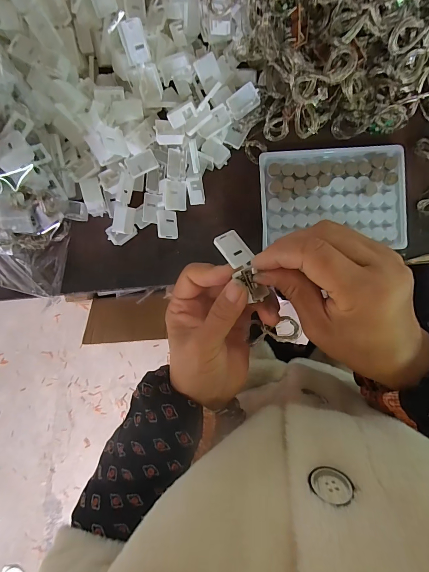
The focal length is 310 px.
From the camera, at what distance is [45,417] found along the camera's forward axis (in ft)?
3.401

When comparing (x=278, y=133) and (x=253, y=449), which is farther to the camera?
(x=278, y=133)

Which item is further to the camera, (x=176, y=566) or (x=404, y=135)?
(x=404, y=135)

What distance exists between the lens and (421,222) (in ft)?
0.935

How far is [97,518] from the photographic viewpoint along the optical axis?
10.60 inches

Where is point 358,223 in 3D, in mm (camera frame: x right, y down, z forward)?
(134, -58, 283)

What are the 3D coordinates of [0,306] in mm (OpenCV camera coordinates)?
(-720, 69, 1026)

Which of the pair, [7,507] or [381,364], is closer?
[381,364]

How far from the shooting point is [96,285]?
0.995ft

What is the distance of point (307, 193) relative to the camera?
284 mm

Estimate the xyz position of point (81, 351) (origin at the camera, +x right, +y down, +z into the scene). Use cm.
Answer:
(-46.0, 22.7, 105.7)

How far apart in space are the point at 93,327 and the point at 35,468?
63.1 cm

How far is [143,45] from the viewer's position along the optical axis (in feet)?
0.784

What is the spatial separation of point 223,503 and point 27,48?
390mm

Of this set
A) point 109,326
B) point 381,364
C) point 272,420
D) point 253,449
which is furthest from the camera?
point 109,326

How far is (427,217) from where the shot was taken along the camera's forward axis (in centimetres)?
28.2

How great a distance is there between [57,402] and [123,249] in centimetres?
96.0

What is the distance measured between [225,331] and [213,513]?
111 mm

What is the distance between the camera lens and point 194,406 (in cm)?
24.0

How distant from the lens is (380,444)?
0.622 ft

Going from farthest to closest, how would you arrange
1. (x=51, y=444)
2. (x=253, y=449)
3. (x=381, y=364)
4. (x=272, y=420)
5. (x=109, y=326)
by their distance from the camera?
(x=51, y=444), (x=109, y=326), (x=272, y=420), (x=253, y=449), (x=381, y=364)

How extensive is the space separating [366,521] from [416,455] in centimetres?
5.2

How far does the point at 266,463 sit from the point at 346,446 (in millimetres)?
52
